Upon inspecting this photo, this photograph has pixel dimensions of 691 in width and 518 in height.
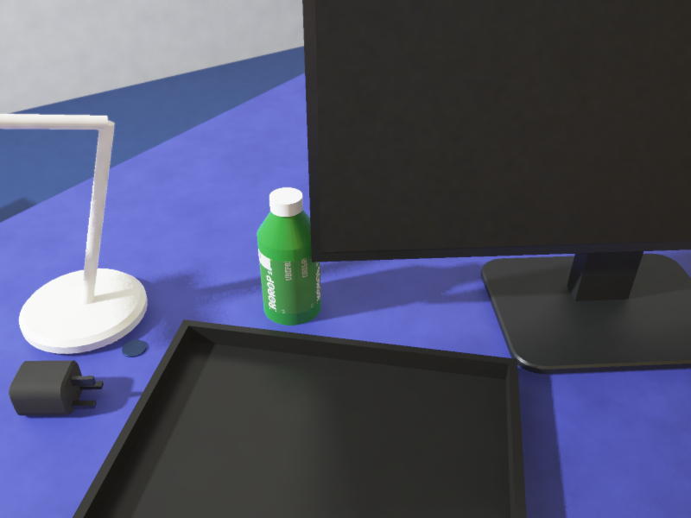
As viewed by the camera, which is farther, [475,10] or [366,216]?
[366,216]

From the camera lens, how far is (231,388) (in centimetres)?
57.7

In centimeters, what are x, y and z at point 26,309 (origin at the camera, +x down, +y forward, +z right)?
(4.9, 64.0, -31.1)

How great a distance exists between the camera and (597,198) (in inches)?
22.90

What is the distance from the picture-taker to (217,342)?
2.037 feet

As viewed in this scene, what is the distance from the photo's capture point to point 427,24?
0.48 meters

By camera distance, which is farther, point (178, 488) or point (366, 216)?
point (366, 216)

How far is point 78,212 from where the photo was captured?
81.9 cm

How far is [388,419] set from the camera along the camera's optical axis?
1.802ft

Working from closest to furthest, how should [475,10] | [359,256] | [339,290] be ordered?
[475,10] < [359,256] < [339,290]

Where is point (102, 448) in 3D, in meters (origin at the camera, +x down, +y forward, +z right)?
(0.153, 0.528, -0.196)

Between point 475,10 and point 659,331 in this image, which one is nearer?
point 475,10

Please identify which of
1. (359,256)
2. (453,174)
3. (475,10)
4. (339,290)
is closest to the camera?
(475,10)

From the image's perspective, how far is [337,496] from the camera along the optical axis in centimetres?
48.9

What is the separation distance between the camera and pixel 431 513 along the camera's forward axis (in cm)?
47.8

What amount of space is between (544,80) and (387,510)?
34.9 cm

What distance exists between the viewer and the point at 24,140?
257.9cm

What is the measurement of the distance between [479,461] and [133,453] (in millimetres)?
274

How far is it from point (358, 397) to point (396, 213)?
0.538ft

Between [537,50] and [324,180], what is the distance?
19.7 centimetres

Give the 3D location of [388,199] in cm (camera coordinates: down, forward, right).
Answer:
(-5.1, 57.0, 3.7)

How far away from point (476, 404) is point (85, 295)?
0.39m
